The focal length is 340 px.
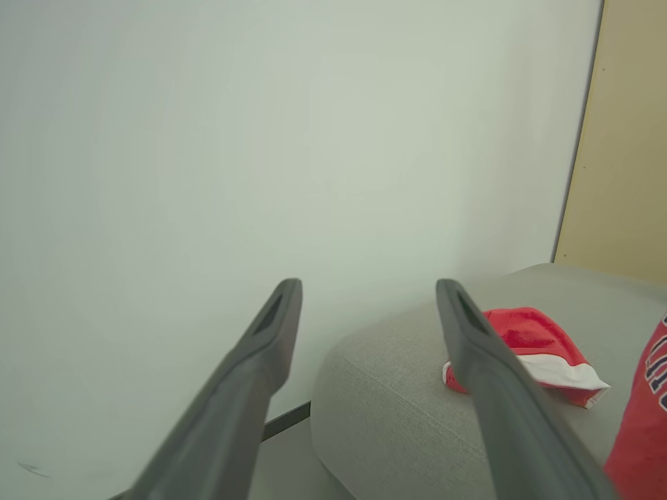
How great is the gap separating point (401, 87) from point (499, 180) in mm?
594

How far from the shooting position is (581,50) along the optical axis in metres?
1.385

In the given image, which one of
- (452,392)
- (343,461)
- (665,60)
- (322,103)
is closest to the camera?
(452,392)

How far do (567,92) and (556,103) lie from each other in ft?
0.392

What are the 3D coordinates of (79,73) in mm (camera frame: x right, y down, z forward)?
(-371, -259, 536)

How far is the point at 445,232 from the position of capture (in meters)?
1.114

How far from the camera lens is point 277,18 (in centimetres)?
67.3

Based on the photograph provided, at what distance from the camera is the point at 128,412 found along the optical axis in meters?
0.669

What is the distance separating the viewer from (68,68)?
0.528 meters

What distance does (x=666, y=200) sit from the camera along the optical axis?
1064 millimetres

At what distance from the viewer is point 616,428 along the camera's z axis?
38.1 centimetres

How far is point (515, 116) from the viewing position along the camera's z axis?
1194 millimetres

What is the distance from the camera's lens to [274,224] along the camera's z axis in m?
0.765

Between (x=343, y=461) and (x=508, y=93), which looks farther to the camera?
(x=508, y=93)

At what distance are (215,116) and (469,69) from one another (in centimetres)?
77.8

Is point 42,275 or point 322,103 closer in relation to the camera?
point 42,275

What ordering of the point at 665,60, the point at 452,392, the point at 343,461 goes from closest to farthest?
the point at 452,392 → the point at 343,461 → the point at 665,60

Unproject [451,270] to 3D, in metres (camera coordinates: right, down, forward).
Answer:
(0.430, 0.074, 1.189)

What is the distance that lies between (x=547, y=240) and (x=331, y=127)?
1416mm

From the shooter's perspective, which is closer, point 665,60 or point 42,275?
point 42,275

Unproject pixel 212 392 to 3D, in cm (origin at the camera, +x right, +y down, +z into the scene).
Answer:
(-2.4, 2.8, 6.9)

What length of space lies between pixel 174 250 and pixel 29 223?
20.3cm

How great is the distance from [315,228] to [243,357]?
0.754 m
